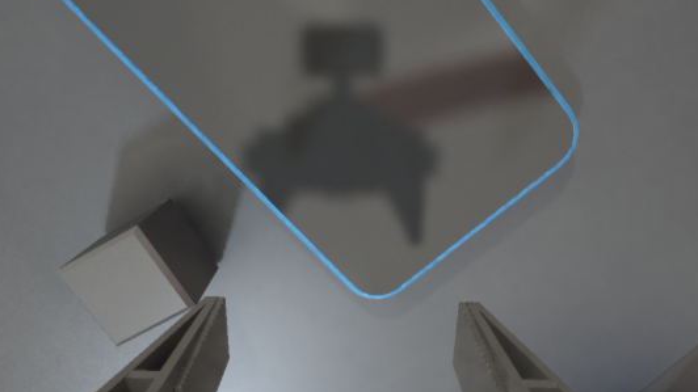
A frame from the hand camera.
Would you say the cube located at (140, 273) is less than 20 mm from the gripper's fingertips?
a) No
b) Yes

a) No

